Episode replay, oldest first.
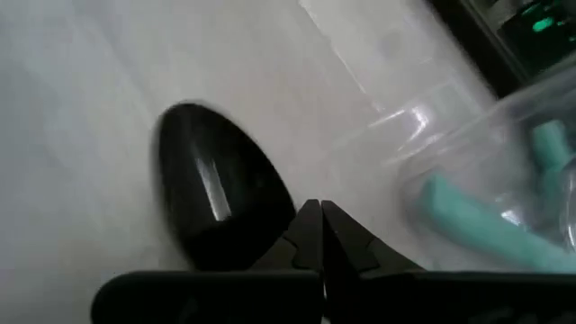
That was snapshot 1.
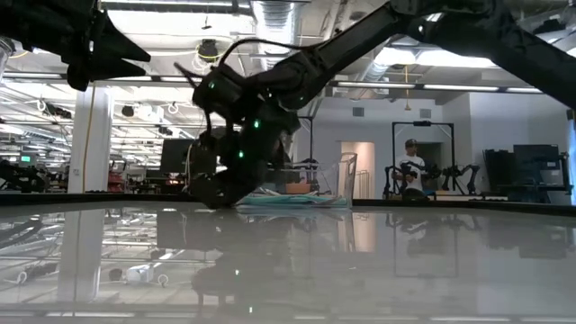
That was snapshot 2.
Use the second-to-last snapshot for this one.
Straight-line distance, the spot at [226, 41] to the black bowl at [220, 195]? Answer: Straight line: 7.5 cm.
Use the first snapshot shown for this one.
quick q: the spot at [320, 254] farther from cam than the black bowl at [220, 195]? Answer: No.
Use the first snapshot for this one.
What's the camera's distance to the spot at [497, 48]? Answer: About 22.0 cm.
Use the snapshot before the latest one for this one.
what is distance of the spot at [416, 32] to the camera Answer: I'd say 20.6 cm.
